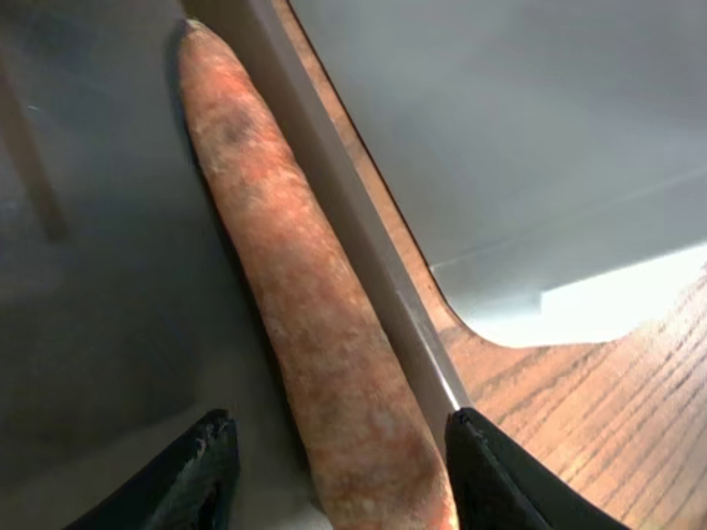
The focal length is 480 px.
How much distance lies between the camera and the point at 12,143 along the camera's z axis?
0.317 feet

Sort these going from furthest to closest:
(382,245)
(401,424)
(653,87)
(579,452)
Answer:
(579,452) > (382,245) > (401,424) > (653,87)

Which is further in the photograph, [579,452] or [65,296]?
[579,452]

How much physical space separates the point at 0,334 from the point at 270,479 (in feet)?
0.209

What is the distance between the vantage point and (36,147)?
98mm

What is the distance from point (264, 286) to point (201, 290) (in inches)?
0.72

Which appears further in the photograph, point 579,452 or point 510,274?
point 579,452

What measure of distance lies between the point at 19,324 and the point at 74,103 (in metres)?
0.049

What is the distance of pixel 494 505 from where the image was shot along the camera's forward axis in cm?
6.1

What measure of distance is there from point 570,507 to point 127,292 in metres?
0.090

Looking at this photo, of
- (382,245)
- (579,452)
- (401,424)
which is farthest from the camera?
(579,452)

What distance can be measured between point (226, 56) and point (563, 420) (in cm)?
13.6

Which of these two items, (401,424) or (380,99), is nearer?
(401,424)

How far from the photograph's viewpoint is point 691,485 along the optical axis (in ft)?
0.533

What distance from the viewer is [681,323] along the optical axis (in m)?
0.172

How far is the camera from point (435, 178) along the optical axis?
0.377ft

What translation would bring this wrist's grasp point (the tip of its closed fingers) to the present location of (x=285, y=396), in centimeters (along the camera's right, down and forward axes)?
(-1.2, -0.3, 1.7)

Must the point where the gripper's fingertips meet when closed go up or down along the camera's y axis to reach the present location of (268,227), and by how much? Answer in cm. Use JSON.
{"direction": "up", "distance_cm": 4.2}

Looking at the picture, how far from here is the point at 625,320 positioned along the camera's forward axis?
119 mm

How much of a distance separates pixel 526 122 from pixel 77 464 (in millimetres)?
110

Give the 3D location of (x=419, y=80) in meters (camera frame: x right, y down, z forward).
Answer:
(0.014, -0.040, 0.105)

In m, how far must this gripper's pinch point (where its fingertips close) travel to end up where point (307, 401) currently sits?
0.008

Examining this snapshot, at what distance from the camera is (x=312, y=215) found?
10.0 centimetres

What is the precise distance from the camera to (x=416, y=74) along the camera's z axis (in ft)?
0.344

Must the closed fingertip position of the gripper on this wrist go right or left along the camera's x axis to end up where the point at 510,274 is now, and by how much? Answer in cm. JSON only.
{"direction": "right", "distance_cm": 4.0}

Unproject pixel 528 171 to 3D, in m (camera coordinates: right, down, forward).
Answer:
(0.034, -0.018, 0.094)

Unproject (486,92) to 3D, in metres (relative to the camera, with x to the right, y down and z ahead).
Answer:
(0.026, -0.033, 0.093)
